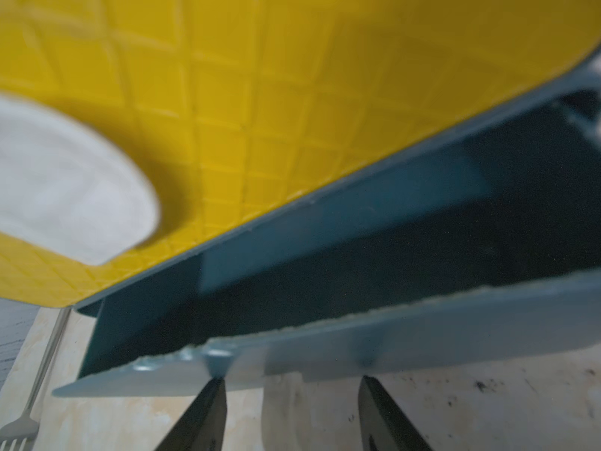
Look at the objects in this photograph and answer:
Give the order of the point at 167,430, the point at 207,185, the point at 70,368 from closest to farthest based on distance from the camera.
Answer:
the point at 207,185, the point at 167,430, the point at 70,368

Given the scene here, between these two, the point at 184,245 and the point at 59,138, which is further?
the point at 184,245

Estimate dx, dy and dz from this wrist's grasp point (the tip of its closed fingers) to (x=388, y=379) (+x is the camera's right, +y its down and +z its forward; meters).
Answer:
(0.039, 0.005, 0.012)

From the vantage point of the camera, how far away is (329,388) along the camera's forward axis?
0.376 ft

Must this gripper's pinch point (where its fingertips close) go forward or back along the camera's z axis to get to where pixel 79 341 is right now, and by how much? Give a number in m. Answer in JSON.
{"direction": "forward", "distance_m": 0.162}

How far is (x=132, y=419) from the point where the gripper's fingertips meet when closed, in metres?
0.156

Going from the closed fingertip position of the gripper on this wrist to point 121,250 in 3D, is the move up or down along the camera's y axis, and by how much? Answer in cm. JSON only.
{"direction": "up", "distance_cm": 5.0}

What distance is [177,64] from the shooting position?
4.0 centimetres

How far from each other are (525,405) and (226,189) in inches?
4.46

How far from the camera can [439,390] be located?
93 mm

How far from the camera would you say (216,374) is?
8.8cm

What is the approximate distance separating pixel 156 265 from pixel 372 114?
0.266 feet

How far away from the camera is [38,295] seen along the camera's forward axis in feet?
0.320

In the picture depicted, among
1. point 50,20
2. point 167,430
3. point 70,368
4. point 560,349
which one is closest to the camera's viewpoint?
point 50,20

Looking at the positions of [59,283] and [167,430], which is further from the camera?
[167,430]

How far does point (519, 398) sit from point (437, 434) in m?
0.029

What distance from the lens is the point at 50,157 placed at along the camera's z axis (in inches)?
1.66

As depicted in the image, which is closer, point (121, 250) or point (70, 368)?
point (121, 250)

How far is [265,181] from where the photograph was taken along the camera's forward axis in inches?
2.34

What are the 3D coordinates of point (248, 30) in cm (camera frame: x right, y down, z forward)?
(-0.8, -2.6, 3.8)

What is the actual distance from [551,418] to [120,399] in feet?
0.823

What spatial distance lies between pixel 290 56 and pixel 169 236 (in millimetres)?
57

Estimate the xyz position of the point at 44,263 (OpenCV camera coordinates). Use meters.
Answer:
(-0.084, 0.012, 0.080)

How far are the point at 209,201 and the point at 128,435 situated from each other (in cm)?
19.7

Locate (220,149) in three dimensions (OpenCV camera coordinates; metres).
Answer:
(-0.016, -0.014, 0.052)

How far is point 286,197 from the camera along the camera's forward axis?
0.209 ft

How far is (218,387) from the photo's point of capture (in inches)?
3.27
